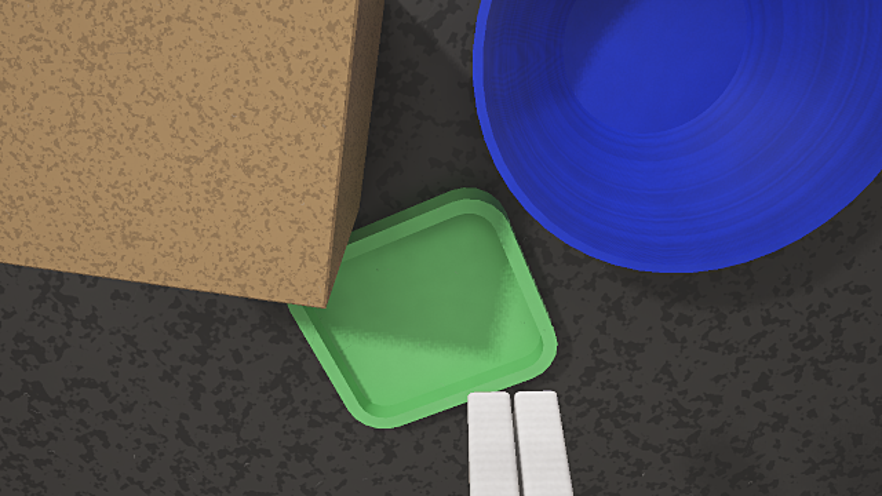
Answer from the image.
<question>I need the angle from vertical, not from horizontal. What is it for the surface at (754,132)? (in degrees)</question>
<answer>35</answer>
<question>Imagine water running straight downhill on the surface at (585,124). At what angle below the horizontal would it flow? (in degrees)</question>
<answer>53</answer>
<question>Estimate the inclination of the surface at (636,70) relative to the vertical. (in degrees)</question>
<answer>90</answer>
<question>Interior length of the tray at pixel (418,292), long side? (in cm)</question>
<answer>9</answer>
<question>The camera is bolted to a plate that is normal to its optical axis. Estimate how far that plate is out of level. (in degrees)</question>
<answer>23</answer>
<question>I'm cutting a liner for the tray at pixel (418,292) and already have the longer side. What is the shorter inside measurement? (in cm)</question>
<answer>8</answer>
